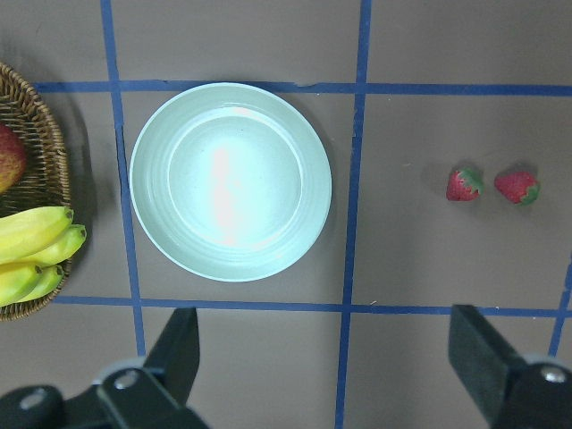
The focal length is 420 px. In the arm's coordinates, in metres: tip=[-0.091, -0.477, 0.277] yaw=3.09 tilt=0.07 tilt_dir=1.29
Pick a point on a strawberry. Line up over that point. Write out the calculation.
Strawberry: pixel (519, 187)
Spot straight below the gripper: (314, 180)
Offset right in the picture ≈ 0.193 m
Offset up in the picture ≈ -0.006 m
Picture right, in the arm's axes = (cos(yaw), sin(yaw)) = (cos(3.09), sin(3.09)) = (-0.999, 0.052)
Picture up, in the arm's axes = (-sin(yaw), cos(yaw)) = (-0.052, -0.999)
Move = offset right * picture right + offset up * picture up = 0.193 * (-0.999, 0.052) + (-0.006) * (-0.052, -0.999) = (-0.192, 0.016) m
Goal = tip + move = (-0.091, -0.477) + (-0.192, 0.016) = (-0.283, -0.461) m
Distance to move = sqrt((-0.192)^2 + 0.016^2) = 0.193 m
Lined up already (within 0.02 m)? 0.193 >= 0.02, so no
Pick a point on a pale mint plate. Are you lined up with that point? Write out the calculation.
Pale mint plate: pixel (231, 176)
Spot straight below the gripper: (314, 180)
Offset right in the picture ≈ -0.084 m
Offset up in the picture ≈ 0.003 m
Picture right, in the arm's axes = (cos(yaw), sin(yaw)) = (cos(3.09), sin(3.09)) = (-0.999, 0.052)
Picture up, in the arm's axes = (-sin(yaw), cos(yaw)) = (-0.052, -0.999)
Move = offset right * picture right + offset up * picture up = -0.084 * (-0.999, 0.052) + 0.003 * (-0.052, -0.999) = (0.084, -0.007) m
Goal = tip + move = (-0.091, -0.477) + (0.084, -0.007) = (-0.007, -0.484) m
Distance to move = sqrt(0.084^2 + (-0.007)^2) = 0.084 m
Lined up (within 0.02 m)? 0.084 >= 0.02, so no
